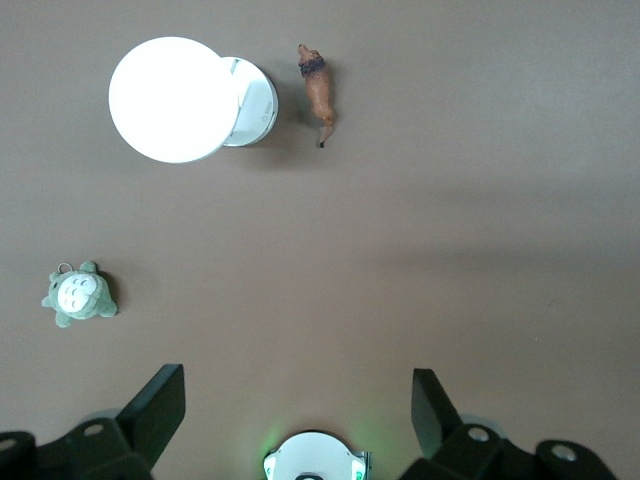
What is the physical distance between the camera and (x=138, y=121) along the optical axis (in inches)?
13.78

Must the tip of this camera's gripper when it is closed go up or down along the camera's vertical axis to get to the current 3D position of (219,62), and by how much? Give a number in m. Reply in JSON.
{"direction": "up", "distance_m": 0.230}

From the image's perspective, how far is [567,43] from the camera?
0.52 metres

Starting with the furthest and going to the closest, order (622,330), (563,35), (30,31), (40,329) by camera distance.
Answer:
(40,329) > (622,330) > (30,31) > (563,35)

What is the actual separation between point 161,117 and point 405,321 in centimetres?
47.1

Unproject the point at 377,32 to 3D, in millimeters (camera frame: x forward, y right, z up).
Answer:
(529, 75, 291)

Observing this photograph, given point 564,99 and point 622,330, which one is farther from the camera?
point 622,330

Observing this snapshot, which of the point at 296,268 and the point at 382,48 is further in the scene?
the point at 296,268

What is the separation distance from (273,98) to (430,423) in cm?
49.4

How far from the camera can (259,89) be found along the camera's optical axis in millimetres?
524

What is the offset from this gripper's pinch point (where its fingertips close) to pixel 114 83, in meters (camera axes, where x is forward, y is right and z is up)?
(0.182, -0.178, 0.207)

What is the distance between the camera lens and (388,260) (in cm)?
61.3

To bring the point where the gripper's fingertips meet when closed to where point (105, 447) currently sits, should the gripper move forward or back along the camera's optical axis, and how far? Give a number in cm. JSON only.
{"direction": "back", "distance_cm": 6.7}

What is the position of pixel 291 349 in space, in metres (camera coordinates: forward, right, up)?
(0.666, -0.054, -0.181)

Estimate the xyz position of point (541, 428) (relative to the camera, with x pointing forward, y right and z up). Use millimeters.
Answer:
(678, 386, -325)

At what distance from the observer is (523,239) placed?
59.2cm

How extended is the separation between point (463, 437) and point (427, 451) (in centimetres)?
2.7

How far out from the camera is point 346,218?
600 mm

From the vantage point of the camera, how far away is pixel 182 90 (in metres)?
0.35

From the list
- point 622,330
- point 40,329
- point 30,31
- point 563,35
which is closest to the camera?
point 563,35

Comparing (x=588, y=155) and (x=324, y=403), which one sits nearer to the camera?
(x=588, y=155)

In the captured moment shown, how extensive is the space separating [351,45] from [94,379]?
722 millimetres

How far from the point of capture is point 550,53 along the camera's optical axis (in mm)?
523

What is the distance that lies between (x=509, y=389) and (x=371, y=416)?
24.3 centimetres

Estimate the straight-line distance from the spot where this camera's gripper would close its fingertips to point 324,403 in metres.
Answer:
0.57

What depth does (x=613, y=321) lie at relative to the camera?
61.9 cm

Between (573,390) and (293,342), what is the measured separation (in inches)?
19.07
